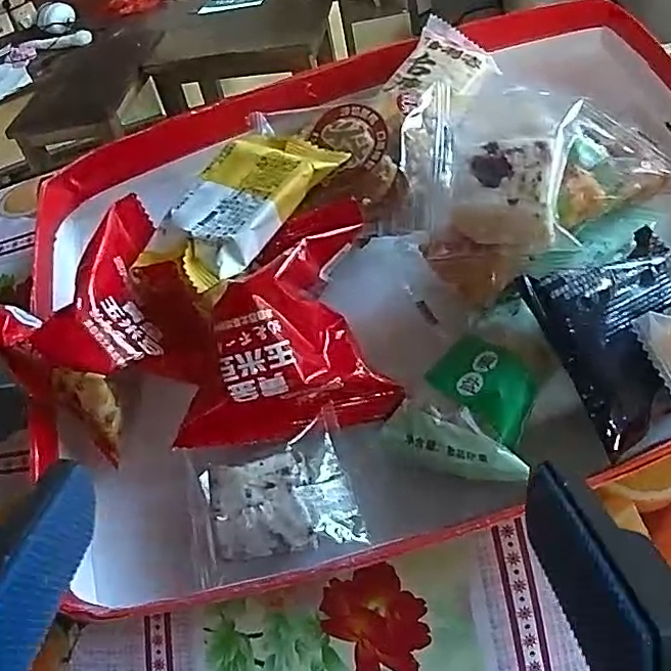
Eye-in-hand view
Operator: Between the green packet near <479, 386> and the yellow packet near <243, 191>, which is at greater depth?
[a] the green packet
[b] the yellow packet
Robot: [b]
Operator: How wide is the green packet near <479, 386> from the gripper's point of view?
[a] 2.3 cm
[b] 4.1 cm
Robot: [a]
